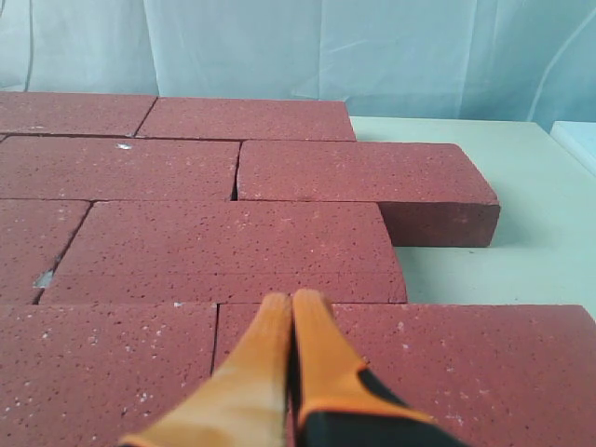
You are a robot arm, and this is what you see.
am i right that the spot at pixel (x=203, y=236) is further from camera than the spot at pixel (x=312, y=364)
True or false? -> True.
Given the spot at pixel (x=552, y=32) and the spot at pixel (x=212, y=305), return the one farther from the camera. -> The spot at pixel (x=552, y=32).
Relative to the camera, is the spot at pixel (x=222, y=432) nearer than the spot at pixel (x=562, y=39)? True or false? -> True.
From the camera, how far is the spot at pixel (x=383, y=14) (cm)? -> ~65.3 centimetres.
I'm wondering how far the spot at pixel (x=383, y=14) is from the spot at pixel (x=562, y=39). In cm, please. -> ~26.7 centimetres.
